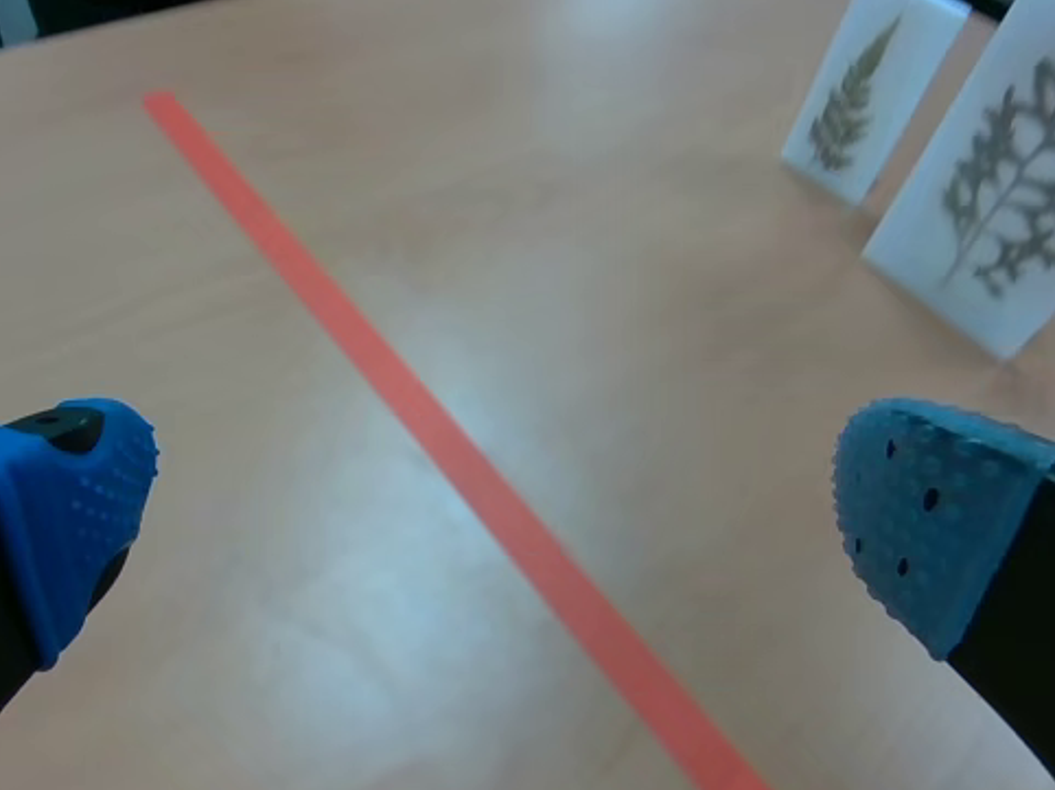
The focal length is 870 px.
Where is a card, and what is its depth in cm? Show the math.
Location: (898, 29)
Opposite edges: (826, 60), (913, 106)
Size in the image = sqrt((913 - 826)^2 + (106 - 60)^2) = 98 px
Physical size: about 5.2 cm
Depth = focal length * physical size / size in the image = 870 * 5.2 / 98 = 46.2 cm
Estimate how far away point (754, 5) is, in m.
0.614
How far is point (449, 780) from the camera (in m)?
0.269
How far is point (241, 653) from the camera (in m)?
0.292
